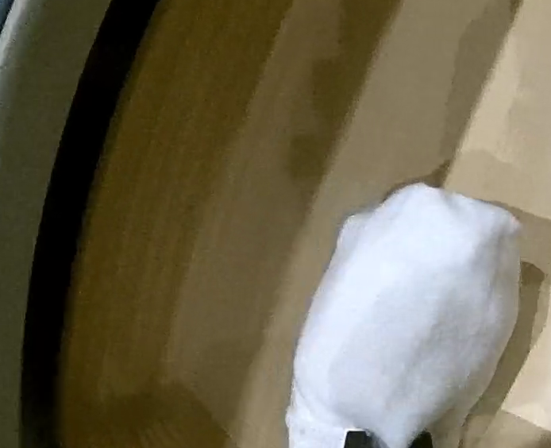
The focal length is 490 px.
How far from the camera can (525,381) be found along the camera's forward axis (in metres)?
0.117

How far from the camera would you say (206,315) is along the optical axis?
244 mm

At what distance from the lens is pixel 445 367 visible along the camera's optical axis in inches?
3.93

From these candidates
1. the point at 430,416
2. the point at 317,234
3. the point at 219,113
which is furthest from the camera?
the point at 219,113

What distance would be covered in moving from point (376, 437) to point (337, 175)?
0.110 m

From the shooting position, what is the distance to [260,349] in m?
0.207

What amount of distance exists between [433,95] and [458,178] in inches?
1.31

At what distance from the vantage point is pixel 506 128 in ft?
0.448

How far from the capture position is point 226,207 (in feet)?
0.801

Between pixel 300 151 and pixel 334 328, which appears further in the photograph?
pixel 300 151

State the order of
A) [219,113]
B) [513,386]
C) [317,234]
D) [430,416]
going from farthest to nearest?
1. [219,113]
2. [317,234]
3. [513,386]
4. [430,416]

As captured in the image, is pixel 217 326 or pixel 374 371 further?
pixel 217 326

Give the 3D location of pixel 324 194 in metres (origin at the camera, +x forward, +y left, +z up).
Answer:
(0.192, -0.019, 0.012)

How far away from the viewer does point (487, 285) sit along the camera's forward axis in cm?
10.2

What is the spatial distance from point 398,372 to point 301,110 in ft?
0.462

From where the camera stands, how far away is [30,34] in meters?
0.082

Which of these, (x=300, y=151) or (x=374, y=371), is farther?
(x=300, y=151)

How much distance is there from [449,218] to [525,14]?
0.281 ft

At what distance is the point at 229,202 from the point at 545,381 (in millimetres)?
170

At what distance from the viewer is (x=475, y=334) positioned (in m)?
0.101

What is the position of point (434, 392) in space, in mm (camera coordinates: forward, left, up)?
(99, -35, -37)

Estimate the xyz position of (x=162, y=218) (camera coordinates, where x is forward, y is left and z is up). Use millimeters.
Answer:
(225, 53, 4)

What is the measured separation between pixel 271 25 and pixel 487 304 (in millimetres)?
182
